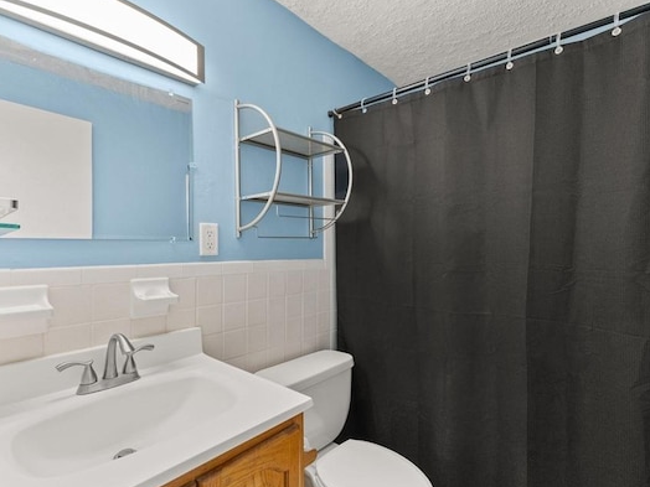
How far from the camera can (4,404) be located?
74cm

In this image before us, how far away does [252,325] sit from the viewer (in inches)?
51.3

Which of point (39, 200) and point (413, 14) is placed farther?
point (413, 14)

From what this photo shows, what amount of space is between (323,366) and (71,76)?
1289 mm

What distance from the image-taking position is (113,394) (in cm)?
83

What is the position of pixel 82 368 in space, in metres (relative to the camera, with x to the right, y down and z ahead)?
(-0.66, 0.34, 0.87)

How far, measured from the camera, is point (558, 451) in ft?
3.69

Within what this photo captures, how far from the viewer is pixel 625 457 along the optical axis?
1.02 metres

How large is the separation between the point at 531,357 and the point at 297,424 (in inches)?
33.6

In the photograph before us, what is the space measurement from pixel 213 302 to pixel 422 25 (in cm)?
147

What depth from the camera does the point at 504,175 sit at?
1.24m

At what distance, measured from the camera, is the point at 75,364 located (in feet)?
2.65

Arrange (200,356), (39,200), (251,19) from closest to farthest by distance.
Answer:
1. (39,200)
2. (200,356)
3. (251,19)

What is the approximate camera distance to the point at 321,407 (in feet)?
4.51

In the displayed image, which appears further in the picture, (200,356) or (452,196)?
(452,196)

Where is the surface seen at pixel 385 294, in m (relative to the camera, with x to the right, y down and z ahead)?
(0.27, 0.23, 1.55)

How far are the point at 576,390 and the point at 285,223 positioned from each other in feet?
3.87

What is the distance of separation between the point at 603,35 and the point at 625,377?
101 centimetres

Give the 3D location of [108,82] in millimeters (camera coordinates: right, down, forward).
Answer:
(-642, -475, 970)

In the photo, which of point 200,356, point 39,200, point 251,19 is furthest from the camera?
point 251,19

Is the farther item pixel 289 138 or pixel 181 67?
pixel 289 138

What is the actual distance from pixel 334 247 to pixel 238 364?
74 centimetres

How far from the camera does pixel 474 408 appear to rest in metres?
1.29
